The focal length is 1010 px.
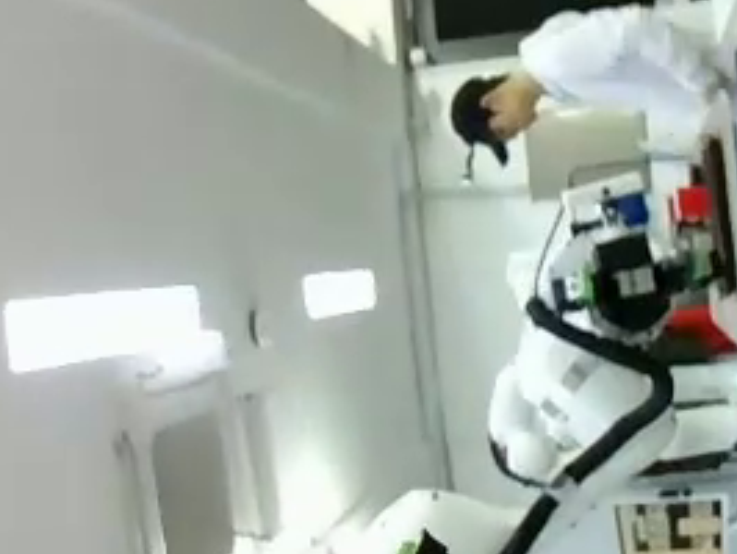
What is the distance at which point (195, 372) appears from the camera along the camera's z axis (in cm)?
327.0

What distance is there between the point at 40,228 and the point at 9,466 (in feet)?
2.071

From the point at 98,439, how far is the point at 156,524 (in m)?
0.351

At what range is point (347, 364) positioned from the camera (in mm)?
4526

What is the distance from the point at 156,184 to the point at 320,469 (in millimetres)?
1458

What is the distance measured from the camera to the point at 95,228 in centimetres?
284.7

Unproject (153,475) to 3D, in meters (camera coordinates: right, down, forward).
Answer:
(-0.649, 0.585, 2.941)

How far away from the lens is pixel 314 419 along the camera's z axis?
13.491 feet

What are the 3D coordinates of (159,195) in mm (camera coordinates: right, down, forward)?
(-678, -258, 3210)

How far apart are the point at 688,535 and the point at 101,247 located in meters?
2.001

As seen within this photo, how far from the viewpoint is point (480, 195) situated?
554.8cm

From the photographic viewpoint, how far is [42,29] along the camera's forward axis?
8.789 ft

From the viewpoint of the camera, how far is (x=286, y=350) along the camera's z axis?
3.984 m

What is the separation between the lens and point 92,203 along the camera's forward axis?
284.6cm

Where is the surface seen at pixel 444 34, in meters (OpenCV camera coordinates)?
(0.439, -1.466, 5.993)

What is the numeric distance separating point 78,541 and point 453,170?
3494 mm

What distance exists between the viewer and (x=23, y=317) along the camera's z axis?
248.6cm
